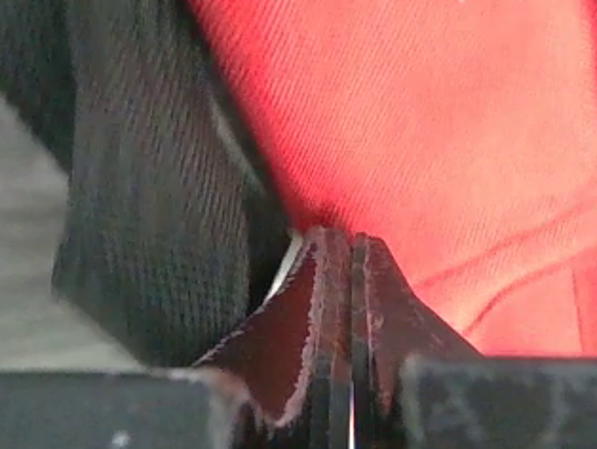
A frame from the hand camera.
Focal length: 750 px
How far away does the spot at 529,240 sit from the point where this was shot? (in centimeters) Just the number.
17.8
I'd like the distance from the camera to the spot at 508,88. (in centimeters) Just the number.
15.8
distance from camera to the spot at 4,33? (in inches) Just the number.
4.3
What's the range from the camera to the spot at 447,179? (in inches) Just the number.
6.1
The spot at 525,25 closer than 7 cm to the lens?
no
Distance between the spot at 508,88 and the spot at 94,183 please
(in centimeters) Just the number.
9.0
